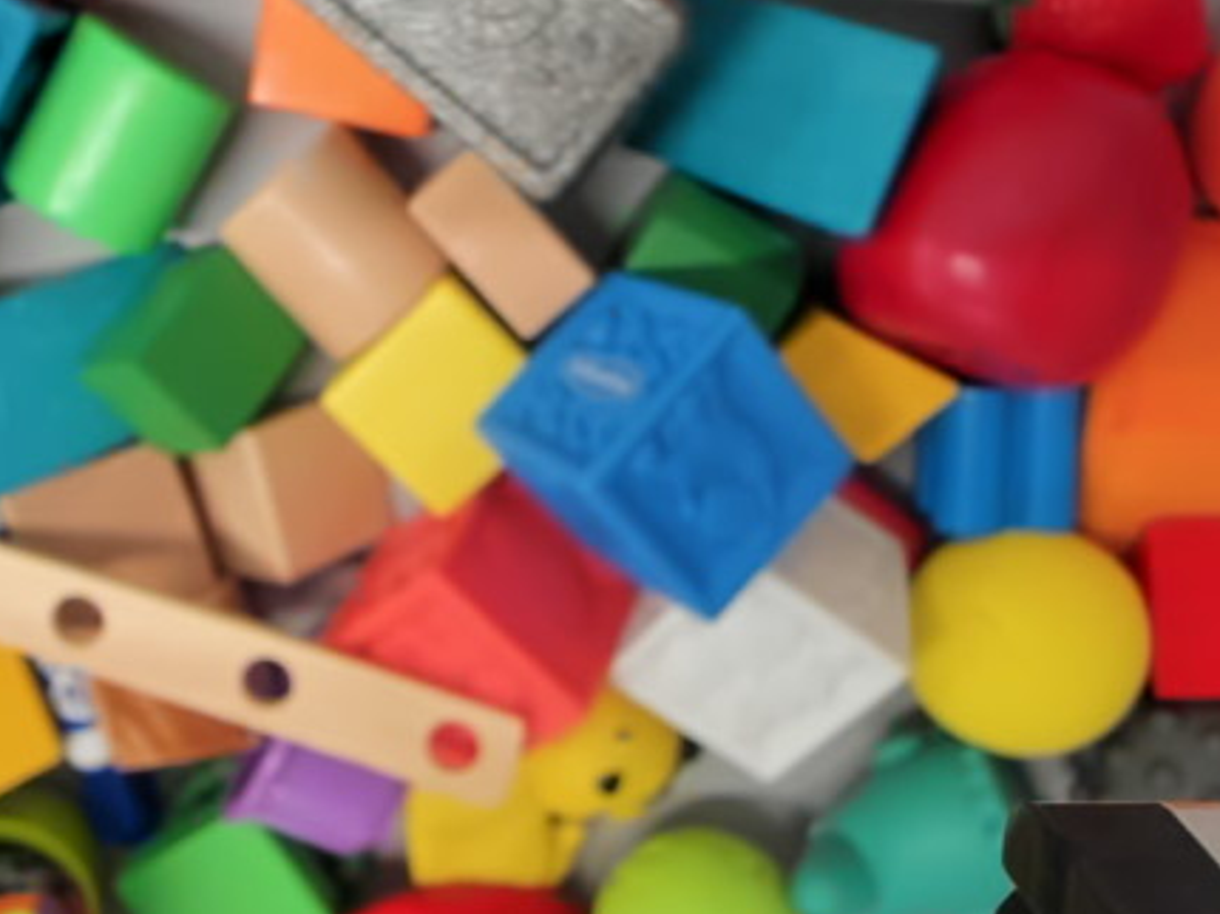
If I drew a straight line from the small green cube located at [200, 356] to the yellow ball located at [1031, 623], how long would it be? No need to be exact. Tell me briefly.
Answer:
Roughly 22 centimetres in a straight line.
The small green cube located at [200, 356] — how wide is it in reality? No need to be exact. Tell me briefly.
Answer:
It measures about 5 centimetres.
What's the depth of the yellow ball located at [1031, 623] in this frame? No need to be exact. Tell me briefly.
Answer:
Depth: 36 centimetres.
